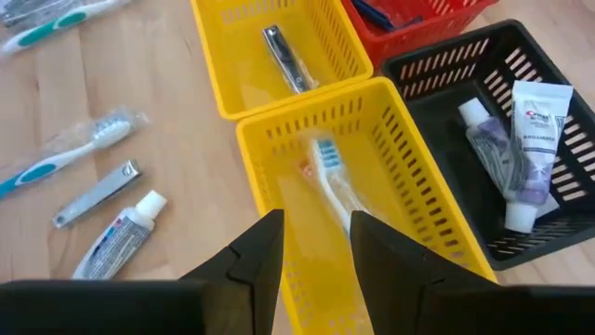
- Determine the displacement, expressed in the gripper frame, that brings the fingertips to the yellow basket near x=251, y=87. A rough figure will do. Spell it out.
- Two inches left, one inch up and eight inches forward.
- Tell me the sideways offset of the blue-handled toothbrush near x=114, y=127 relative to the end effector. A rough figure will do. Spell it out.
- Seven inches left.
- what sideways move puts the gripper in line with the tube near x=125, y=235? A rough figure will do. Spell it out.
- Five inches left.
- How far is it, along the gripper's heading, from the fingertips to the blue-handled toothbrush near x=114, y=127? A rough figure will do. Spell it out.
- Six inches.
